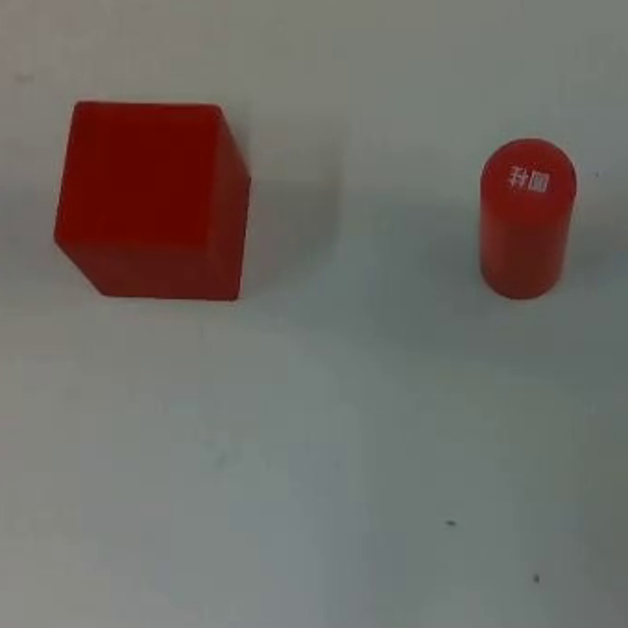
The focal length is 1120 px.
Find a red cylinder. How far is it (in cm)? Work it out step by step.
Position in the image: (529, 178)
Edges: (481, 218), (569, 218)
Size in the image = 569 - 481 = 88 px
Physical size: about 2.7 cm
Distance = focal length * physical size / size in the image = 1120 * 2.7 / 88 = 34.4 cm
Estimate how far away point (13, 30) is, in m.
0.434
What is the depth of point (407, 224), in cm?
40.4
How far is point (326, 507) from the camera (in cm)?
37.6
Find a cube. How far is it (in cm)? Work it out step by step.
Position in the image: (150, 224)
Edges: (149, 296), (156, 105)
Size in the image = sqrt((156 - 149)^2 + (296 - 105)^2) = 191 px
Physical size: about 6.3 cm
Distance = focal length * physical size / size in the image = 1120 * 6.3 / 191 = 36.9 cm
